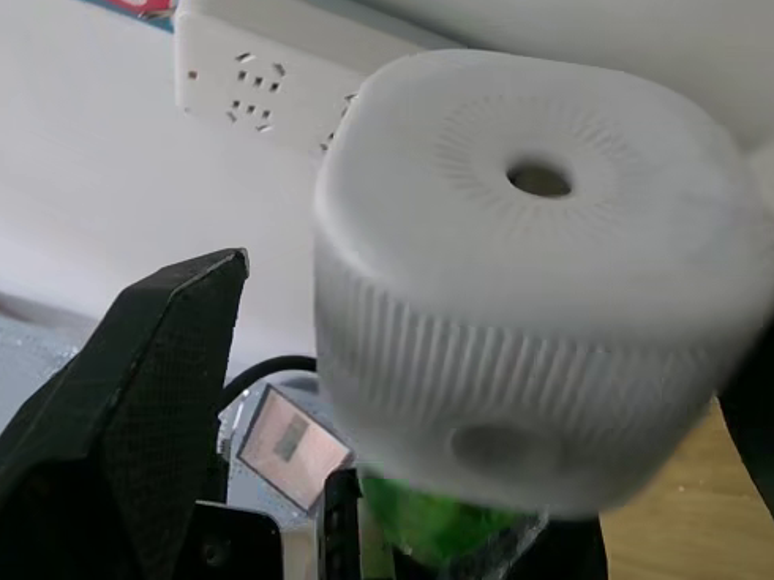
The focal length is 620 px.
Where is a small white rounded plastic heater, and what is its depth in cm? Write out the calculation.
Position in the image: (552, 264)
Edge pixels: (317, 251), (765, 320)
Size in the image = √((765 - 317)² + (320 - 251)²) = 453 px
Actual size ≈ 5.1 cm
Distance = focal length · actual size / size in the image = 620 · 5.1 / 453 = 7.0 cm
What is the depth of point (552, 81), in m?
0.094
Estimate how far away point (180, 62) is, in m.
0.222
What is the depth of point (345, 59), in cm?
20.7
